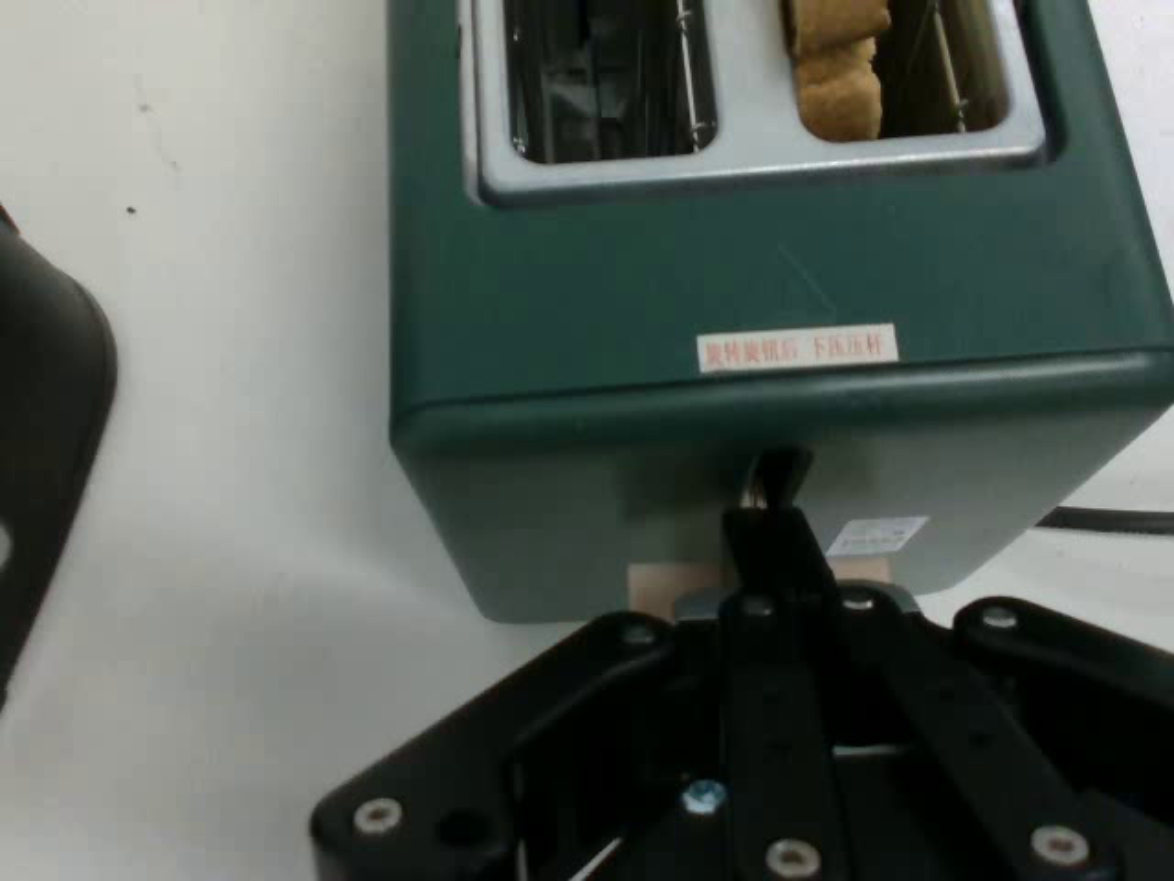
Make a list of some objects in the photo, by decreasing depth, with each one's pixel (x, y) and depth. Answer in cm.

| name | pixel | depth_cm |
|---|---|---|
| black plastic object | [1063, 518] | 31.3 |
| black plastic object | [57, 353] | 30.6 |
| bread slice | [839, 89] | 18.1 |
| green toaster | [630, 274] | 17.3 |
| black plastic object | [817, 727] | 11.3 |

